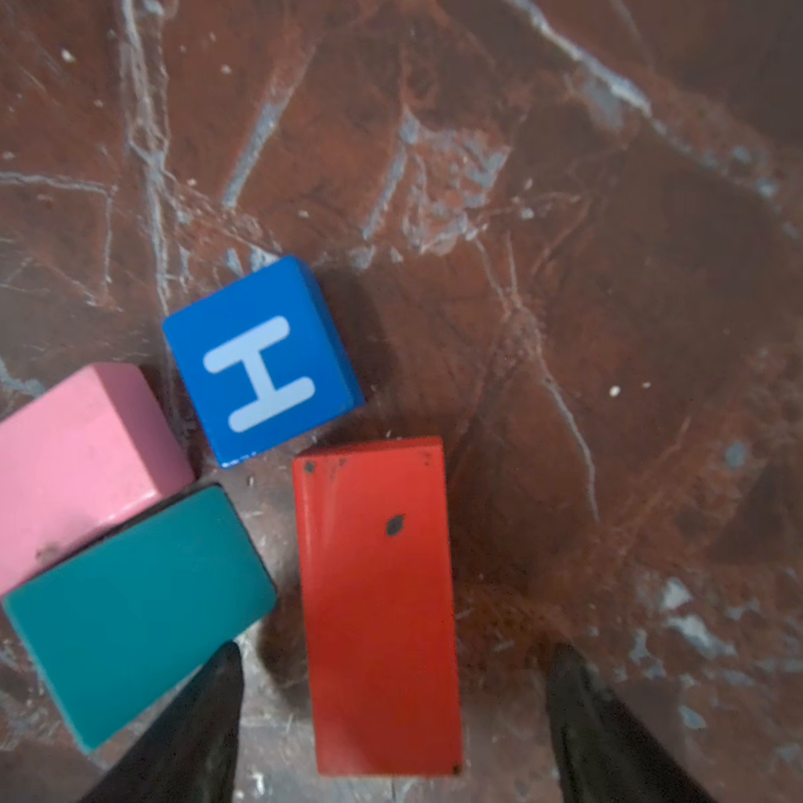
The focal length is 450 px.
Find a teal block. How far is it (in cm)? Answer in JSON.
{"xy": [136, 609], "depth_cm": 8.7}
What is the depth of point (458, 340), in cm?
9.8
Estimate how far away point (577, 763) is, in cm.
8.1
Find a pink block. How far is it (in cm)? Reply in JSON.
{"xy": [82, 458], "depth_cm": 9.1}
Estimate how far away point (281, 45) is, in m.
0.098
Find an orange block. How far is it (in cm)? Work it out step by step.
Pixel: (373, 489)
Opposite edges: (304, 616), (453, 604)
Apparent span = √((453 - 304)² + (616 - 604)²) = 149 px
True span ≈ 2.9 cm
Distance from the camera = focal length · true span / apparent span = 450 · 2.9 / 149 = 8.8 cm
